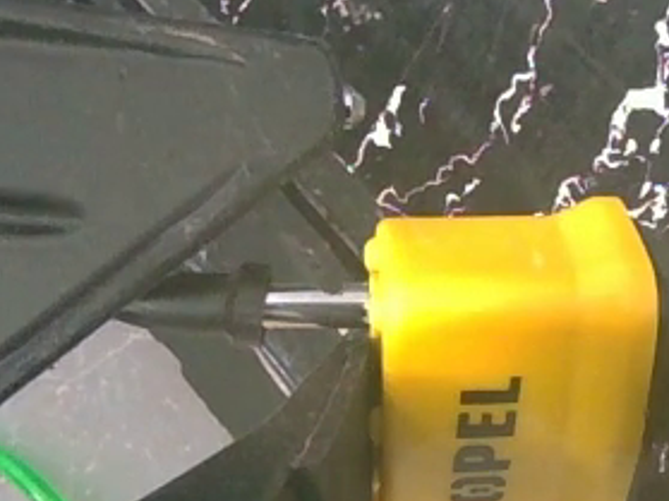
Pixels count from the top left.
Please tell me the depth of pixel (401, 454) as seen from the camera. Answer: 13.8 cm
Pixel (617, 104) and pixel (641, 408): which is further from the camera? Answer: pixel (617, 104)
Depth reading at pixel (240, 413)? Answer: 48.5 cm
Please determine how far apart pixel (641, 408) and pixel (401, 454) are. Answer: 3.2 cm
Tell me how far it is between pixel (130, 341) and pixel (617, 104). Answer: 29.8 cm
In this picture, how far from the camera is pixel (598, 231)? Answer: 13.2 cm
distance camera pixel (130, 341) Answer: 53.4 cm
